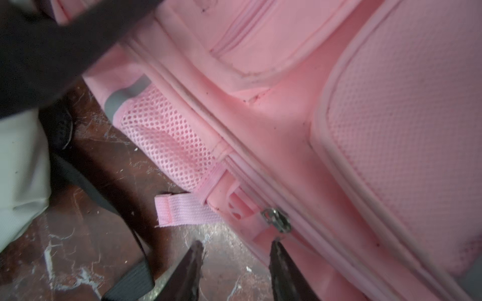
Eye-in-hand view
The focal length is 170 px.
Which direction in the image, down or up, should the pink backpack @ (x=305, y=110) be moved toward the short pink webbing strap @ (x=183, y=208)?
down
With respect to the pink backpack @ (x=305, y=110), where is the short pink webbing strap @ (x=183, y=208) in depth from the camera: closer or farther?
farther
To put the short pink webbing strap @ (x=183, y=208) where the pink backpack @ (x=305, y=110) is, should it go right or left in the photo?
right
